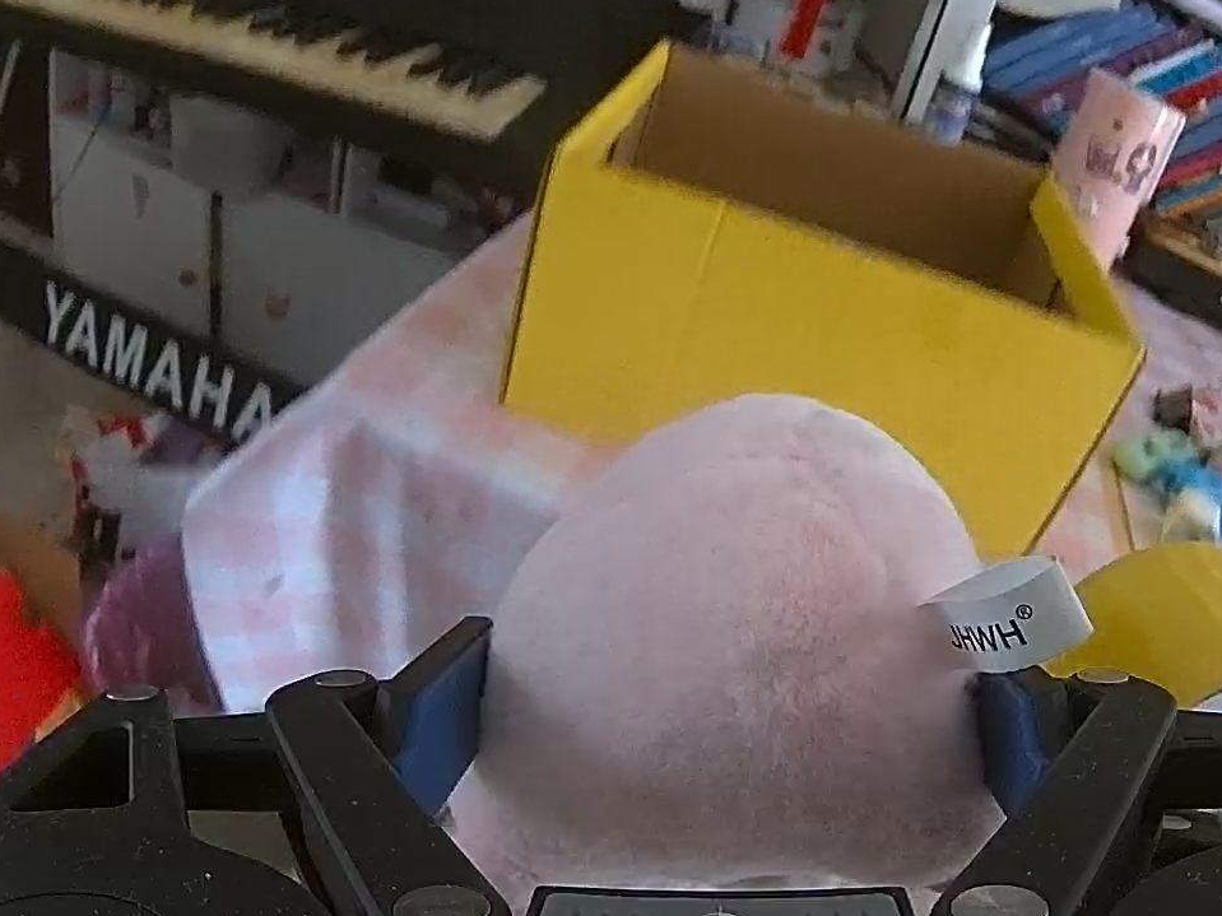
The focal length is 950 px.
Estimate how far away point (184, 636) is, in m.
0.77
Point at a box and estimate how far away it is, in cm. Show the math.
Location: (723, 237)
Endpoints: (538, 212), (1123, 394)
Size in pixels = √((1123 - 538)² + (394 - 212)²) = 613 px
Real size ≈ 23.5 cm
Distance = focal length × real size / size in pixels = 950 × 23.5 / 613 = 36.4 cm
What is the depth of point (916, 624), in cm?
11.5
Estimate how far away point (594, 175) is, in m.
0.33
